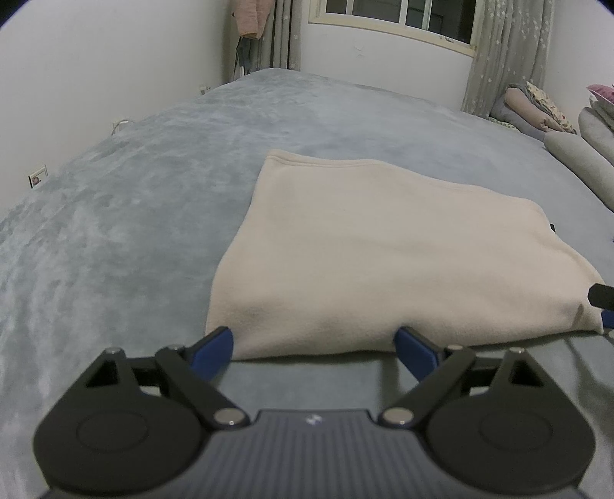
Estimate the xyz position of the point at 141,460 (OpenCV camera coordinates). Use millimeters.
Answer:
(-36, 41, 41)

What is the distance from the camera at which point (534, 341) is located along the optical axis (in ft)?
0.55

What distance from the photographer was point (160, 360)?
0.270 ft

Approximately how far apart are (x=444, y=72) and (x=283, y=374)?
254.7 centimetres

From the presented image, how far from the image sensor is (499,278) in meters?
0.17

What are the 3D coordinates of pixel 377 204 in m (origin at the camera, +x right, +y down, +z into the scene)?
(0.057, -0.052, 0.246)

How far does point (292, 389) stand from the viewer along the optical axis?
0.13 m

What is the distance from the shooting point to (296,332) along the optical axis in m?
0.14

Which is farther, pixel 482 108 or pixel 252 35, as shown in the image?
pixel 482 108

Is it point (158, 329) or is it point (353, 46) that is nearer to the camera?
point (158, 329)

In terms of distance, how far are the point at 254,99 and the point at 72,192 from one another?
532 mm

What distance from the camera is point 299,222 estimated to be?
0.21 m

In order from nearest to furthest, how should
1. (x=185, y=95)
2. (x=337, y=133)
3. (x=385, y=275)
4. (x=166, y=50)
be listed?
(x=385, y=275)
(x=337, y=133)
(x=166, y=50)
(x=185, y=95)

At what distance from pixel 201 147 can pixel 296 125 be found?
0.19 m

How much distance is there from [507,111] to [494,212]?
6.908ft

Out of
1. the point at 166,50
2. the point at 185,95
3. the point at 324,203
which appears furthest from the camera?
the point at 185,95

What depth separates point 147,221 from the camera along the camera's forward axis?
218mm

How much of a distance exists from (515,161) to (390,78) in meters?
1.82

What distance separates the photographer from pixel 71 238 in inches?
7.32

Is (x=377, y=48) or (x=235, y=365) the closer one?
(x=235, y=365)

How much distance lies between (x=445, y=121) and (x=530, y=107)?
4.593 feet

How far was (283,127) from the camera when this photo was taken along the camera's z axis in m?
0.45

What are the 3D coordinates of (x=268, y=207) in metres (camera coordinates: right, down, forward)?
(-0.036, -0.045, 0.228)
